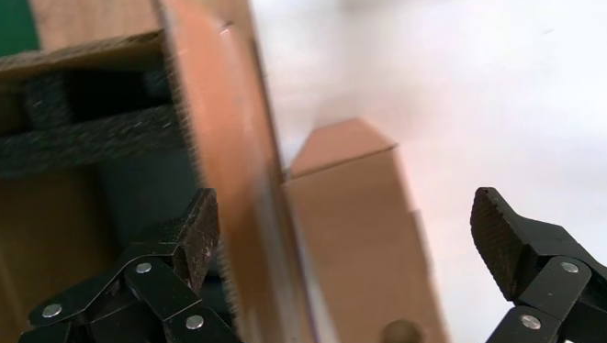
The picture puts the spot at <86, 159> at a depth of 0.38 m.
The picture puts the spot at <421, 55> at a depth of 0.37 m.
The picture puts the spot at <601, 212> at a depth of 0.40 m.
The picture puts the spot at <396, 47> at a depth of 0.36 m.
